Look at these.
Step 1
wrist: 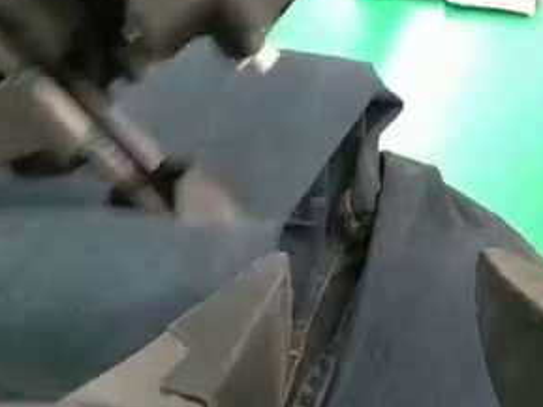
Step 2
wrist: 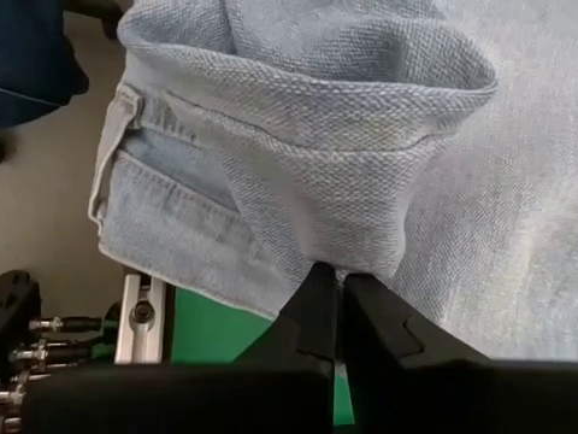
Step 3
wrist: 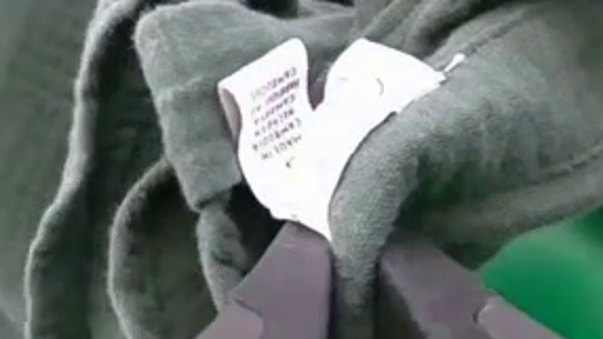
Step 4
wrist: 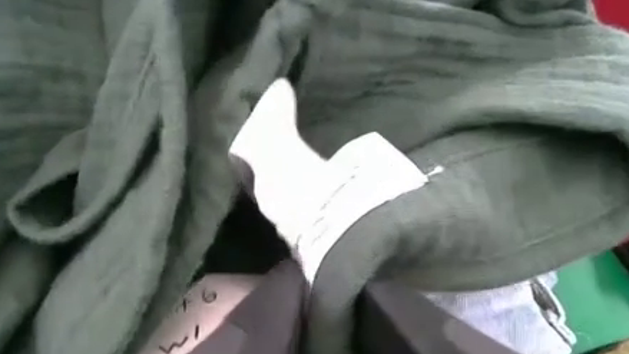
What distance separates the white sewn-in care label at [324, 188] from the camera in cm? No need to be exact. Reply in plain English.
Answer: Along the camera's viewing axis, the white sewn-in care label at [324, 188] is 10 cm out.
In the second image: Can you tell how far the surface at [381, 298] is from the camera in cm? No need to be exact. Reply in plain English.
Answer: The surface at [381, 298] has a depth from the camera of 8 cm.
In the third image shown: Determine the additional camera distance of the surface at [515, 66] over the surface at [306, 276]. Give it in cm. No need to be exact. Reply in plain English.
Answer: The depth of the surface at [515, 66] exceeds that of the surface at [306, 276] by 3 cm.
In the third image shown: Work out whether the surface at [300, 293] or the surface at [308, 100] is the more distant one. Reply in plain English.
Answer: Of the surface at [300, 293] and the surface at [308, 100], the camera is farther from the surface at [308, 100].
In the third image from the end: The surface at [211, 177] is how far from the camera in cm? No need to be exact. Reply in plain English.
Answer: The depth of the surface at [211, 177] is 17 cm.
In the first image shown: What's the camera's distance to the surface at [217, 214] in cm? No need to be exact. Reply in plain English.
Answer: The surface at [217, 214] sits 21 cm from the camera.
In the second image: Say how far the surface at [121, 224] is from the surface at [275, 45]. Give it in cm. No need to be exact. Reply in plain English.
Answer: The distance separating the surface at [121, 224] and the surface at [275, 45] is roughly 10 cm.
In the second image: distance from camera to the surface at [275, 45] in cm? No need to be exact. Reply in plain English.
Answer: The surface at [275, 45] lies at roughly 11 cm from the camera.
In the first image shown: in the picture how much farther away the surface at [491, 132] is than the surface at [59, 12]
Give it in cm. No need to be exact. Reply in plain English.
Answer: The extra depth of the surface at [491, 132] over the surface at [59, 12] is 29 cm.
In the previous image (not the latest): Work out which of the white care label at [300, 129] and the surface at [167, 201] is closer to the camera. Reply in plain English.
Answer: Of the white care label at [300, 129] and the surface at [167, 201], the camera is closer to the white care label at [300, 129].
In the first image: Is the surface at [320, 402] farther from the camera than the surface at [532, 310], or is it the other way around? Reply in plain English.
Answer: Of the surface at [320, 402] and the surface at [532, 310], the one with the larger depth is the surface at [320, 402].
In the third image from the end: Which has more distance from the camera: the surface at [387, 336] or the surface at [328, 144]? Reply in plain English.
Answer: Comparing the surface at [328, 144] with the surface at [387, 336], the object at greater depth is the surface at [328, 144].
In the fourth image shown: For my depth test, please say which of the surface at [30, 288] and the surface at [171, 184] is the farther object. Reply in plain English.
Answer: Of the surface at [30, 288] and the surface at [171, 184], the more remote from the camera is the surface at [30, 288].
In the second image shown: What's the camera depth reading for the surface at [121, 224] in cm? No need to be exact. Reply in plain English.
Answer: Along the camera's viewing axis, the surface at [121, 224] is 17 cm out.
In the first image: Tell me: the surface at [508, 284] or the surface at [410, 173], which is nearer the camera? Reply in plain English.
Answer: Between the surface at [508, 284] and the surface at [410, 173], the one closer to the camera is the surface at [508, 284].
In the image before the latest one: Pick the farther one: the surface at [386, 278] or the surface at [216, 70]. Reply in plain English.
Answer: For the surface at [386, 278] versus the surface at [216, 70], the deeper object is the surface at [216, 70].
